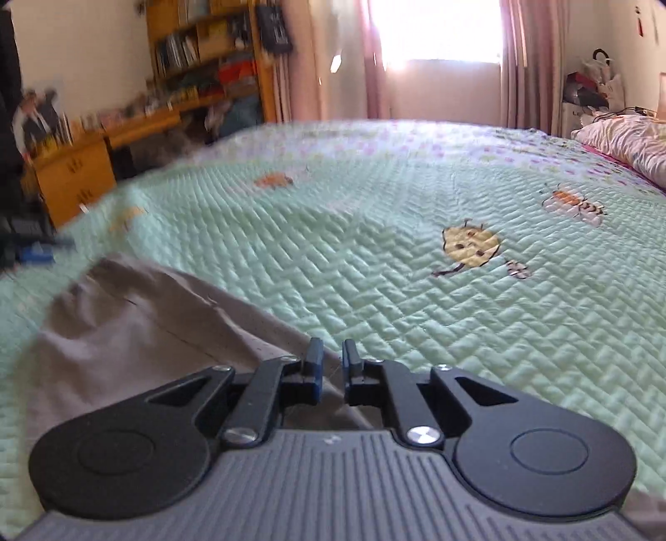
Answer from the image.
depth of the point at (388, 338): 231 millimeters.
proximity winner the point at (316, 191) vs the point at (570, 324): The point at (570, 324).
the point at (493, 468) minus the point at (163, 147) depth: -1803 millimeters.
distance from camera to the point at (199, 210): 500 millimeters.
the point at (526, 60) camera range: 1471 millimeters.
